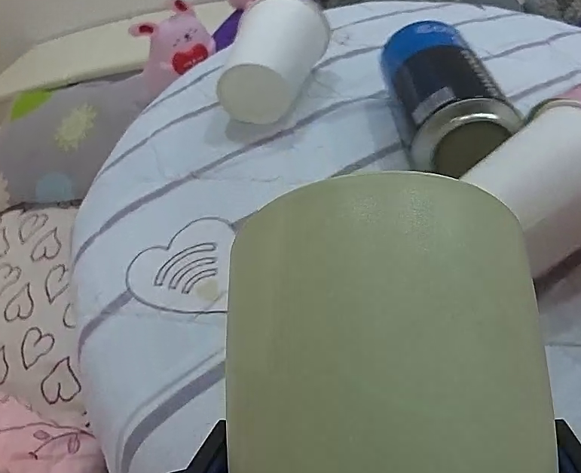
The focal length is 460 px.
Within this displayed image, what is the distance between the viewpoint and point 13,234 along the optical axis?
1.001m

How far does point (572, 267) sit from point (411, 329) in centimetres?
17.4

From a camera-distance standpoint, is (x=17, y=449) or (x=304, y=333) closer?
(x=304, y=333)

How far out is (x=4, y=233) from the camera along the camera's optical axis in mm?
1014

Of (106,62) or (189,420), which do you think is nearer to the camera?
(189,420)

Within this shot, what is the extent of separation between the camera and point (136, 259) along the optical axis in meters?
0.248

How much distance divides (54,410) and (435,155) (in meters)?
0.722

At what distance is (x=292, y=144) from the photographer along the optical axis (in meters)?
0.300

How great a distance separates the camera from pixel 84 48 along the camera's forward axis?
50.58 inches

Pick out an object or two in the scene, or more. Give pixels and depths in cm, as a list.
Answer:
- pale green cup (388,427): 7.2 cm

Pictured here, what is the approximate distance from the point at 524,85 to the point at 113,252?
0.323 meters

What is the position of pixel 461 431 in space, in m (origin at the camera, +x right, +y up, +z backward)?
(0.028, -0.033, -0.070)

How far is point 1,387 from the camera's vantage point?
71.9 cm

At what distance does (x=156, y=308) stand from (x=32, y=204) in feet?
3.407

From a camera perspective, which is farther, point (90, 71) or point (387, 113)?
point (90, 71)

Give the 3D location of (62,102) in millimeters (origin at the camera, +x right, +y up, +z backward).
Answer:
(-594, 354, -1061)

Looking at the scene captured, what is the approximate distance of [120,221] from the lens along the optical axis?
27.2cm

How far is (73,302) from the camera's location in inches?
9.94
